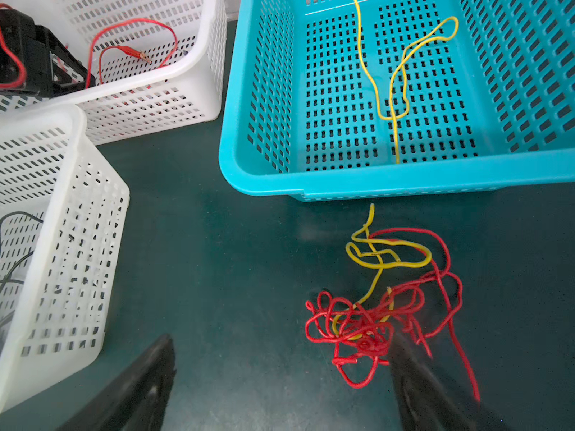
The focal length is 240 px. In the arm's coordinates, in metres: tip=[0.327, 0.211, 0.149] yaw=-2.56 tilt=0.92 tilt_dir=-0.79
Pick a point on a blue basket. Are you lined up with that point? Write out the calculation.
Blue basket: at (510, 120)
Spot straight below the gripper: (317, 335)
Offset right in the picture ≈ 0.184 m
Offset up in the picture ≈ 0.161 m
Picture right, in the arm's axes = (cos(yaw), sin(yaw)) = (cos(-2.56), sin(-2.56)) = (-0.836, -0.549)
Picture up, in the arm's axes = (-sin(yaw), cos(yaw)) = (0.549, -0.836)
Move = offset right × picture right + offset up × picture up = 0.184 × (-0.836, -0.549) + 0.161 × (0.549, -0.836) = (-0.065, -0.236) m
New position = tip + move = (0.327, 0.211) + (-0.065, -0.236) = (0.262, -0.025) m
Length of the move = √((-0.065)² + (-0.236)²) = 0.245 m
Lined up (within 0.02 m)? 0.245 ≥ 0.02, so no
